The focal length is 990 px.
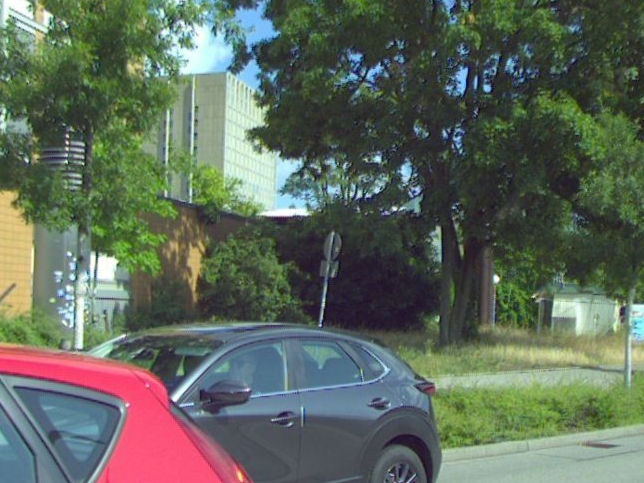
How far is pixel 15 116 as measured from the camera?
8981mm

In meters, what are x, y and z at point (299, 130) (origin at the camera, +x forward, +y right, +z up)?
(31.86, -0.78, 3.35)

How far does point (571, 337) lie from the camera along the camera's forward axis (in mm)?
35704

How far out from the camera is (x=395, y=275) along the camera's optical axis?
4096 cm

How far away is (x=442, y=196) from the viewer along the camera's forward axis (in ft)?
93.1

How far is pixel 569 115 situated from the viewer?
24.3m

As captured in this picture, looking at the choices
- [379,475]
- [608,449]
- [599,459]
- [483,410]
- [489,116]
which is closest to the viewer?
[379,475]

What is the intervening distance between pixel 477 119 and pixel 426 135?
25.4ft

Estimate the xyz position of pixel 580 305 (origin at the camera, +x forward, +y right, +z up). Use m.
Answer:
(44.38, 11.05, -2.73)

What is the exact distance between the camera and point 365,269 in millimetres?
40373

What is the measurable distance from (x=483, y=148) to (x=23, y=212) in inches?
735

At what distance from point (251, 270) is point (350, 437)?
2934 cm

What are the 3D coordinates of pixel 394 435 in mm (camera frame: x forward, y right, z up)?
(7203, 515, -1356)

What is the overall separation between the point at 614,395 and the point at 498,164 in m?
15.3

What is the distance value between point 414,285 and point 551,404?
1019 inches

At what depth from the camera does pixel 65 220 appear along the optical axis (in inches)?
346

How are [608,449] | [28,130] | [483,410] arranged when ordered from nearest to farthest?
[28,130], [608,449], [483,410]

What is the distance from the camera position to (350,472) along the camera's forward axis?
669 cm

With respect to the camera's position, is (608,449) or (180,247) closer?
(608,449)

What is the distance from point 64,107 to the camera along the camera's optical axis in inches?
360

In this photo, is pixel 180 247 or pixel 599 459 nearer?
pixel 599 459

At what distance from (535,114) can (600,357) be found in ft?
32.4

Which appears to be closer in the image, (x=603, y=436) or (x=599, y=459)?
(x=599, y=459)
